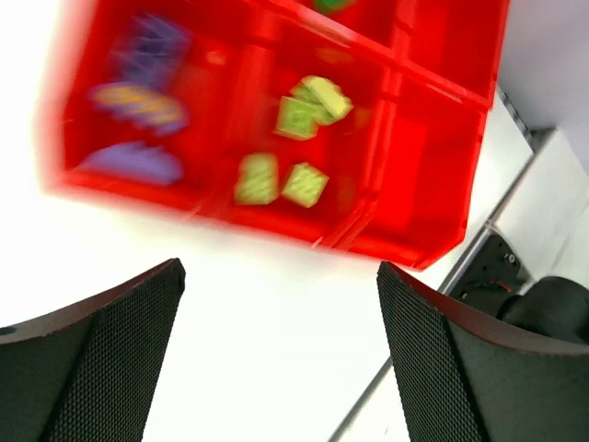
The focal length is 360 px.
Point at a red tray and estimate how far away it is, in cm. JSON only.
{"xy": [379, 156], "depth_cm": 31.1}
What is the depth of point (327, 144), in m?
0.372
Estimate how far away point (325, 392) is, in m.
0.391
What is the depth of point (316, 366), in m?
0.385
